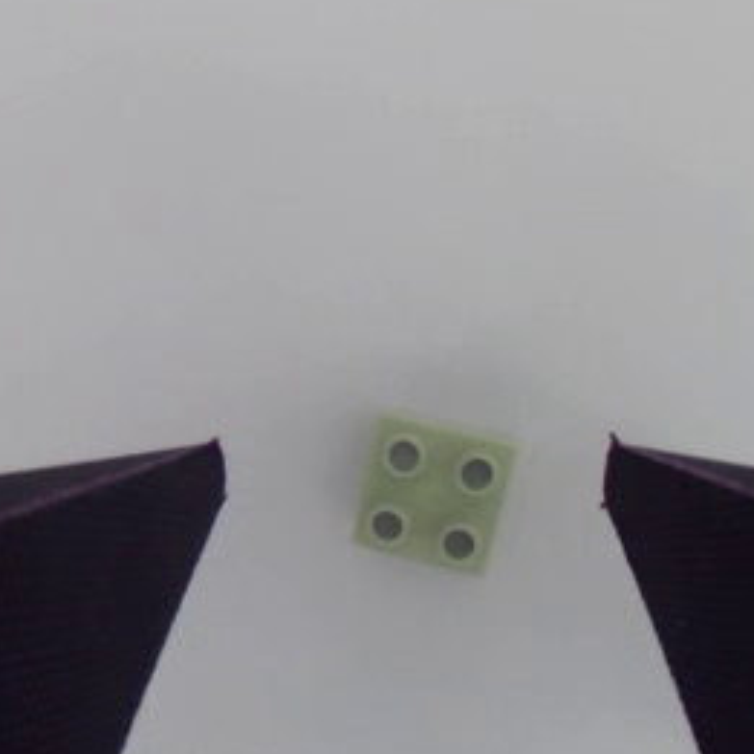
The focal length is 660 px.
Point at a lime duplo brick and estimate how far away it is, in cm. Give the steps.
Location: (440, 504)
Edge pixels: (365, 476), (500, 508)
Size in pixels = √((500 - 365)² + (508 - 476)²) = 139 px
Actual size ≈ 3.2 cm
Distance from the camera = focal length · actual size / size in pixels = 660 · 3.2 / 139 = 15.2 cm
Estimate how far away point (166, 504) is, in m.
0.087
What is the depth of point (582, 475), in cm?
15.2
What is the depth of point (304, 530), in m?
0.160
